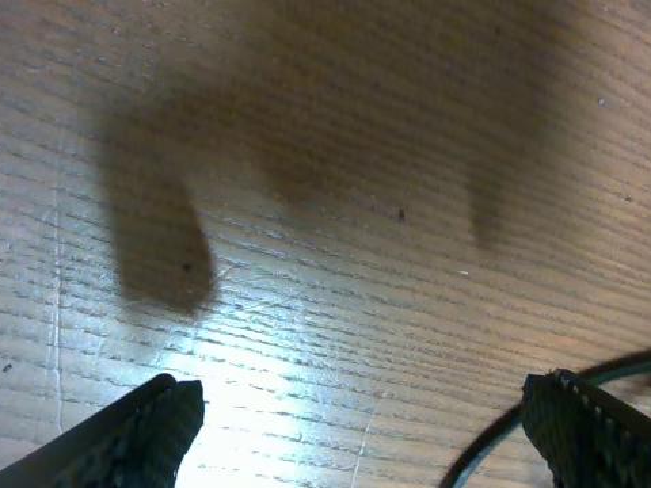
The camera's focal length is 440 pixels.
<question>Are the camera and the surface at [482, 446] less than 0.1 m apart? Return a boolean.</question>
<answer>False</answer>
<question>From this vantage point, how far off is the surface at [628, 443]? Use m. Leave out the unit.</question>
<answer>0.059</answer>
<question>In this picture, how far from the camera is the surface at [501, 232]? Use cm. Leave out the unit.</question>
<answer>12.4</answer>
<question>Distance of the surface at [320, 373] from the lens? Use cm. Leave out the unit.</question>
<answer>12.7</answer>
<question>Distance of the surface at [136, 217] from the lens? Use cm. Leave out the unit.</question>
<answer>10.7</answer>
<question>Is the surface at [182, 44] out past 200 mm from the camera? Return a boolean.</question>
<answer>False</answer>
